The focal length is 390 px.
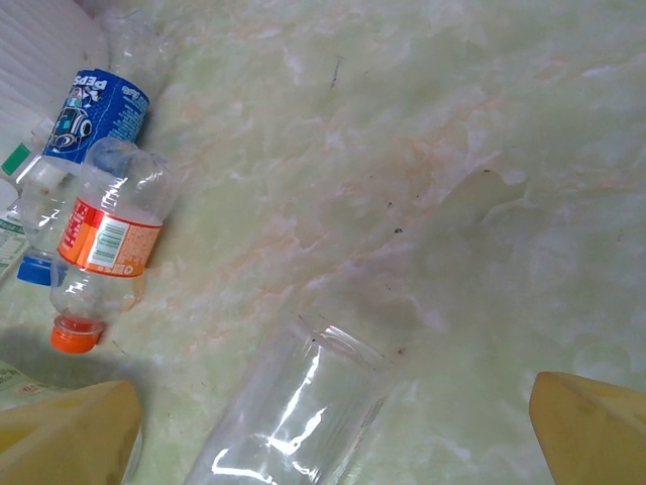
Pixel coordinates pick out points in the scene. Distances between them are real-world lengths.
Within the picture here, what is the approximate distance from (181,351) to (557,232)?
0.249 meters

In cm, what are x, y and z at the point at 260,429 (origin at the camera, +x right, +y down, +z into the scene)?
(-3.0, 8.7, 18.3)

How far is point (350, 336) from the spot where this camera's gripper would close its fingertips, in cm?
14.3

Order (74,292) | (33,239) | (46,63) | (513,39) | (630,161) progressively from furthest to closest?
(46,63) → (33,239) → (74,292) → (513,39) → (630,161)

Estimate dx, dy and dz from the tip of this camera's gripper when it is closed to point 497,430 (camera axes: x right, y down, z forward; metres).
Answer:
(0.084, 0.057, 0.102)

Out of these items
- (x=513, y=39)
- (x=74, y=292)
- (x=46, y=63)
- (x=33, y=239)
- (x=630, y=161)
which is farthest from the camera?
(x=46, y=63)

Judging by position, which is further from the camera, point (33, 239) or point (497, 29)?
point (33, 239)

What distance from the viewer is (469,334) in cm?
21.1

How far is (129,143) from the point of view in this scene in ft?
0.929

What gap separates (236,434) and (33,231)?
237mm

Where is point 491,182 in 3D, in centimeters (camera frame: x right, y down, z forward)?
(9.6, -3.5, 22.9)

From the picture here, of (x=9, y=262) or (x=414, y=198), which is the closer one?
(x=414, y=198)

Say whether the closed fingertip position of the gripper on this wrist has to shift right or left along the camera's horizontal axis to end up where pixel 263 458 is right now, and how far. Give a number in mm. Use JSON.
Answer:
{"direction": "left", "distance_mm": 31}

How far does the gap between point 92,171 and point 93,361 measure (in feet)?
0.480

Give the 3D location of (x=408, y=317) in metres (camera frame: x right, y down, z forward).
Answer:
(0.047, 0.043, 0.225)

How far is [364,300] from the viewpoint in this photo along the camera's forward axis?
0.237 meters

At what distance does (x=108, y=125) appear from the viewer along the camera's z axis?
0.306 metres

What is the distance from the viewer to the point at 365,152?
10.39 inches

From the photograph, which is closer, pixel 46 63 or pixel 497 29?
pixel 497 29

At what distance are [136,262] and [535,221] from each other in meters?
0.259

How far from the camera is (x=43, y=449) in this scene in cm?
6.6

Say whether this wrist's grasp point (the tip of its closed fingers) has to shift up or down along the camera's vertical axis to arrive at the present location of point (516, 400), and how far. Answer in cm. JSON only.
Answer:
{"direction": "down", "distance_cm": 4.2}

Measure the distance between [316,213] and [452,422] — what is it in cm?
14.8

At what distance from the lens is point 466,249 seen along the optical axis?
22.3 centimetres

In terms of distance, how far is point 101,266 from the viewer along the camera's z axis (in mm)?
262

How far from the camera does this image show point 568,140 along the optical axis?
0.718 ft

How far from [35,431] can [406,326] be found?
0.184m
